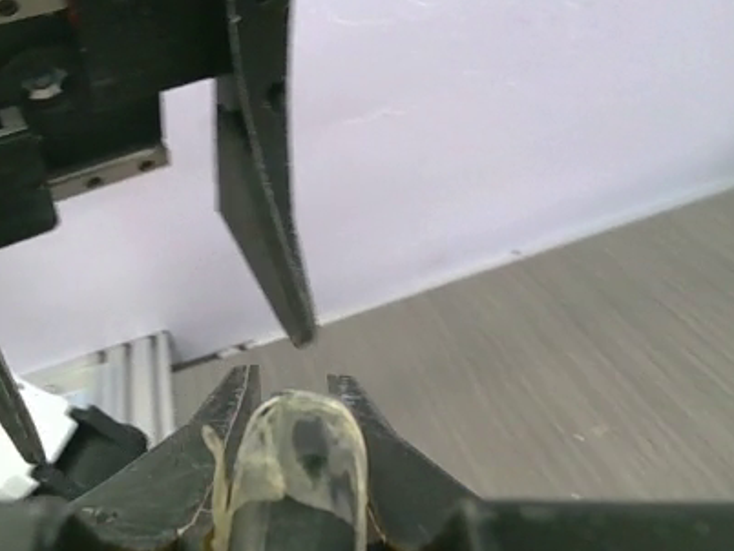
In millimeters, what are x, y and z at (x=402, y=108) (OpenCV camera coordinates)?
(34, -166, 727)

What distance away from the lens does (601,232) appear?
780 millimetres

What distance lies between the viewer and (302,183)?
0.738m

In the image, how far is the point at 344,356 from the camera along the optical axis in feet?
2.267

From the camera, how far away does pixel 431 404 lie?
0.618m

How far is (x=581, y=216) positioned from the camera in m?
0.857

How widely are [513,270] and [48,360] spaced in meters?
0.510

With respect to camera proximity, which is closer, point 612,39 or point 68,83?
point 68,83

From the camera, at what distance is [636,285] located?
2.288ft

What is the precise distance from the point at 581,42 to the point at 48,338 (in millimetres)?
635

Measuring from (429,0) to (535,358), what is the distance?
0.343 metres

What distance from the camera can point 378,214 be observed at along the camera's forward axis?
0.780 meters

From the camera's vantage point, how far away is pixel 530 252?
787 millimetres

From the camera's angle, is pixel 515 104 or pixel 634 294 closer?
pixel 634 294

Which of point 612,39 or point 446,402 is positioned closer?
point 446,402

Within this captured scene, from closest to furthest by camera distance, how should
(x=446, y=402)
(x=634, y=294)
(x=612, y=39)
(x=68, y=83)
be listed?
(x=68, y=83) < (x=446, y=402) < (x=634, y=294) < (x=612, y=39)

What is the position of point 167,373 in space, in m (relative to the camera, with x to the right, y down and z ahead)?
(-0.206, 0.101, 0.718)

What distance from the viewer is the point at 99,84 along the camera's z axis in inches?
8.16

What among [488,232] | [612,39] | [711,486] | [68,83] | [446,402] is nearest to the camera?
[68,83]

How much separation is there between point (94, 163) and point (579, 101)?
643mm

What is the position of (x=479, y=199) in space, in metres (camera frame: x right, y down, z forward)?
(0.122, -0.083, 0.806)

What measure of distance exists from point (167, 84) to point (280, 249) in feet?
0.203

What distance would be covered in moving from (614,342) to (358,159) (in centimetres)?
30.3
